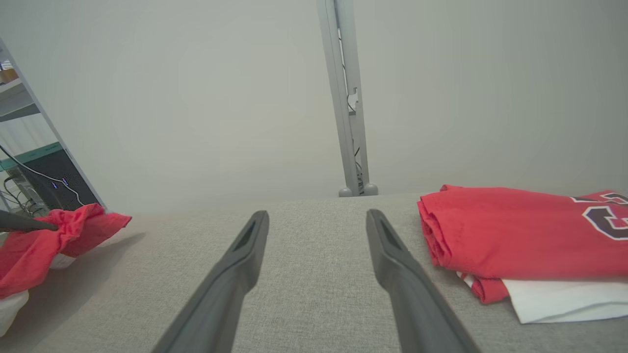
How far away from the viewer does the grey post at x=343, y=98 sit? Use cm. The estimated depth of the grey post at x=343, y=98 from the camera is 59.5 cm.
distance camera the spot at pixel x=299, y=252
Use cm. In camera coordinates, the spot at pixel x=299, y=252 has a depth of 28.2 cm.
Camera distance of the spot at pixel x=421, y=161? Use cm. The spot at pixel x=421, y=161 appears at a camera distance of 63.5 cm.
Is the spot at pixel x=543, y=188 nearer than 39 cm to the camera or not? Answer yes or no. No.
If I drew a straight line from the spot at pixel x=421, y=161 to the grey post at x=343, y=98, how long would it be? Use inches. Measured point to point, the spot at pixel x=421, y=161 and the grey post at x=343, y=98 are 10.3 in apart.
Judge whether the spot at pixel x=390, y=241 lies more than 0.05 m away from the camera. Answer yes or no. Yes.
